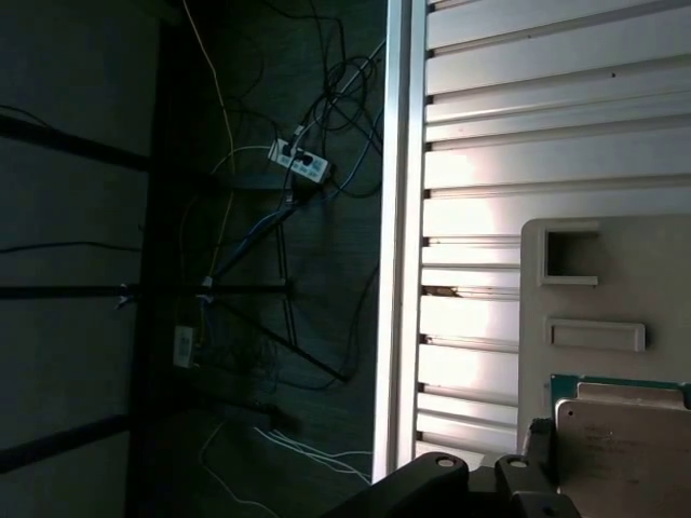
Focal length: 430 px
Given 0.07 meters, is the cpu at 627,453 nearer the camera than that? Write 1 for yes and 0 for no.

0

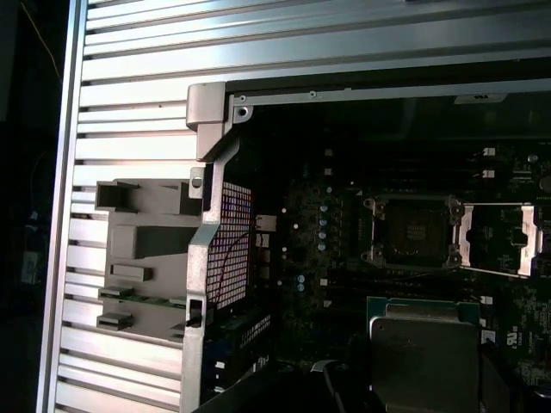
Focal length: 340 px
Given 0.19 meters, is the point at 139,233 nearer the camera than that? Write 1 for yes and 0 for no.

0

